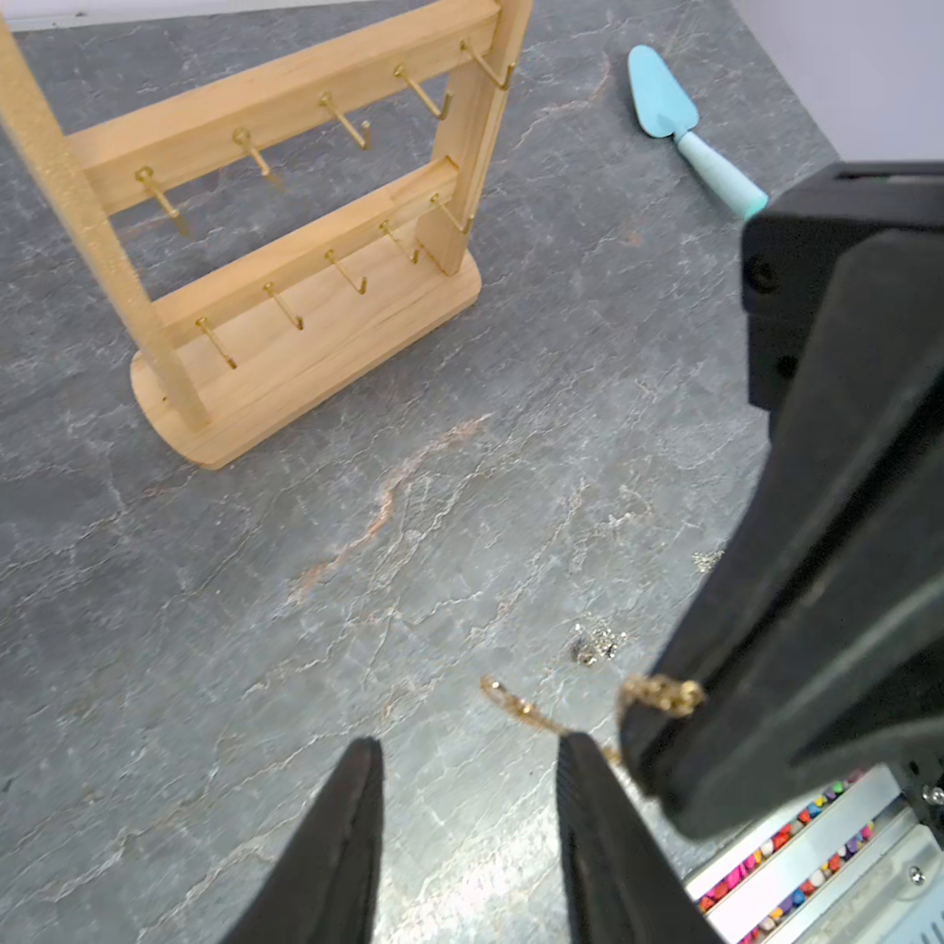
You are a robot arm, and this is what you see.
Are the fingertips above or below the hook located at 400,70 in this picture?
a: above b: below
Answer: b
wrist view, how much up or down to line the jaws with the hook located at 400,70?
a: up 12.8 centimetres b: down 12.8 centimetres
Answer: a
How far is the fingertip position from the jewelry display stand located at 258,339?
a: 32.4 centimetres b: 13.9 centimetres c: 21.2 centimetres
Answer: a
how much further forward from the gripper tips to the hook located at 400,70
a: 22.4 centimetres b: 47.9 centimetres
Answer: a
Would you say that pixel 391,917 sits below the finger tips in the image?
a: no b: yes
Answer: b
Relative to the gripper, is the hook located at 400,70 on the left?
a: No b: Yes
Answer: b
